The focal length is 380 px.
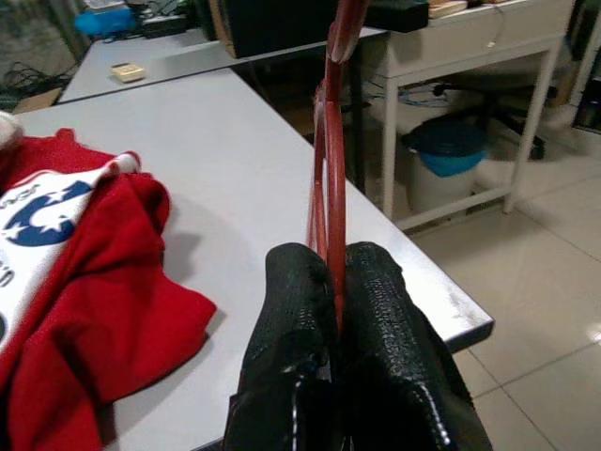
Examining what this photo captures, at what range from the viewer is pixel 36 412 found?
0.509 ft

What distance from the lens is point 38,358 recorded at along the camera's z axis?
0.520ft

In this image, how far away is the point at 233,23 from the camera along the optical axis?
2.652 ft

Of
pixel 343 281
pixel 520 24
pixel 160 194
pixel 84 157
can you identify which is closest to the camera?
pixel 343 281

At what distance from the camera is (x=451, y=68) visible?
3.318 ft

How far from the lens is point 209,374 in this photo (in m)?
0.205

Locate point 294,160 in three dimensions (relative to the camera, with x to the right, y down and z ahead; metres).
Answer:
(-0.004, -0.068, 0.411)

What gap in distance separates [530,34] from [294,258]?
126.6cm

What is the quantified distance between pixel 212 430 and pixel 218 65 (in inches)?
31.56

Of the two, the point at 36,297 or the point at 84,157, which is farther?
the point at 84,157

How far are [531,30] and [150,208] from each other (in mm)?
1195

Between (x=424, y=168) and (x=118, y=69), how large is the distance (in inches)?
37.96

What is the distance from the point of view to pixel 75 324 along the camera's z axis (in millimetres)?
176

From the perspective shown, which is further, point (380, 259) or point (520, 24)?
point (520, 24)

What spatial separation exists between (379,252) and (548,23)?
129.8 cm

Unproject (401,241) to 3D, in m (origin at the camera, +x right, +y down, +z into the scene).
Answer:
(0.078, 0.014, 0.286)

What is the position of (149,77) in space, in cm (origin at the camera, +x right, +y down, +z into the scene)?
(-32.0, -31.5, 82.1)

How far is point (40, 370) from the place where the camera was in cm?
15.8

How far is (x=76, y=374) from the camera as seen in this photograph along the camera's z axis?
17.7cm

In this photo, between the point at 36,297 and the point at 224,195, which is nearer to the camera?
the point at 36,297

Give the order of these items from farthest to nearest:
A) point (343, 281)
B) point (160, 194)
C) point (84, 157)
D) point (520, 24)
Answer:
point (520, 24) → point (84, 157) → point (160, 194) → point (343, 281)

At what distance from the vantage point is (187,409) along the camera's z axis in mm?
190

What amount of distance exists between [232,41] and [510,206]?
115.4 cm
